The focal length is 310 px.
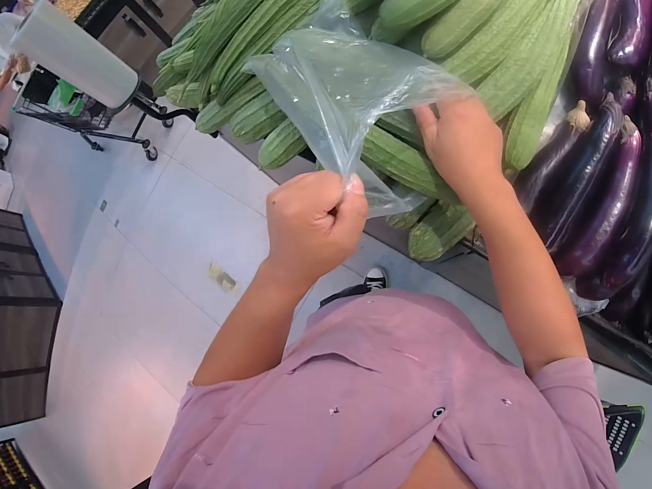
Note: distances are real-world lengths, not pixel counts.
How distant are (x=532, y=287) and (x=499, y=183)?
11.2cm

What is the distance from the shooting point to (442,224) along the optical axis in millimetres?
397

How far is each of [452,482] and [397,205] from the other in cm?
26.7

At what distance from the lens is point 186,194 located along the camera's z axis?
158.0 cm

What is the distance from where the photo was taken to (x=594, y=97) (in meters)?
0.28

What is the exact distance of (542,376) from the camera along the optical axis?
9.66 inches

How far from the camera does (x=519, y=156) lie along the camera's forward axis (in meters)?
0.33

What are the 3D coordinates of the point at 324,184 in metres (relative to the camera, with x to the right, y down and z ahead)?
(-0.001, -0.046, 0.239)

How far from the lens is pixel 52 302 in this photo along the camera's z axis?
1.76 metres

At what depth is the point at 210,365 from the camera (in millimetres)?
315

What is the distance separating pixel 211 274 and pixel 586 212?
4.961 ft

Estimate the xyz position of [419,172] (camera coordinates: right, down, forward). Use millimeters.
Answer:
(102, -79, 327)

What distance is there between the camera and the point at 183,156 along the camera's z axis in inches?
64.28

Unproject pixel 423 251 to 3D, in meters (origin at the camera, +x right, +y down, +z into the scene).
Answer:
(0.130, 0.009, 0.403)

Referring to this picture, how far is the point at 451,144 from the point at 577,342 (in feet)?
0.84

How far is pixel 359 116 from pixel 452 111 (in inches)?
4.38

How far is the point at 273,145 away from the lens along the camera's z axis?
45.8 centimetres
